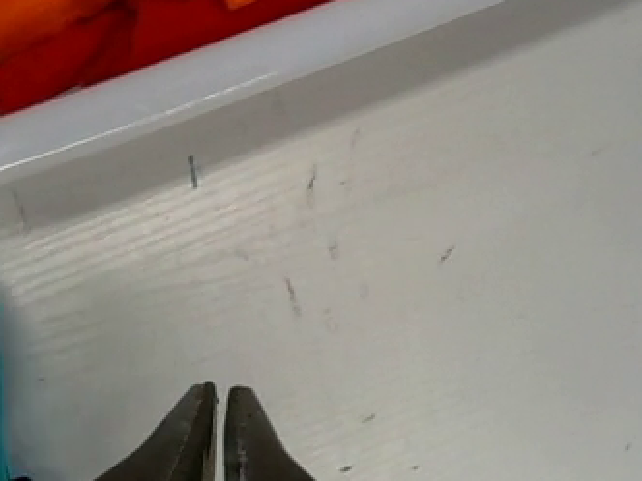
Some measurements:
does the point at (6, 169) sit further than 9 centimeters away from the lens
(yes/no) Yes.
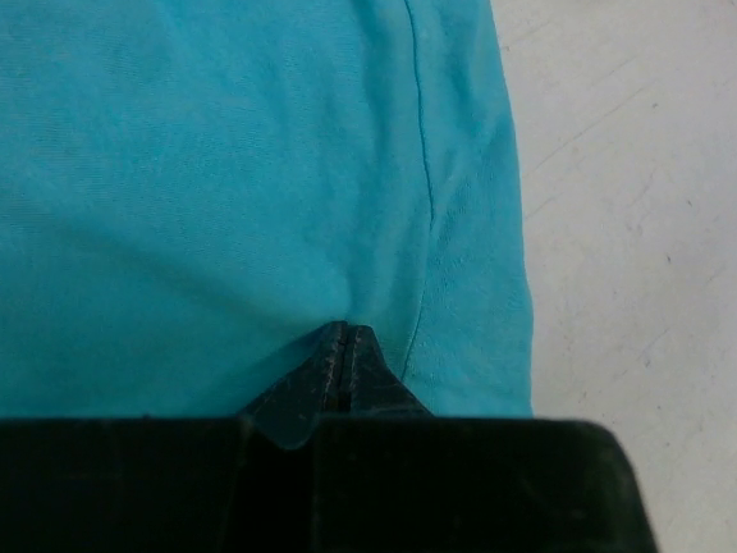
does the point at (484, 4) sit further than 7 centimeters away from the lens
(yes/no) Yes.
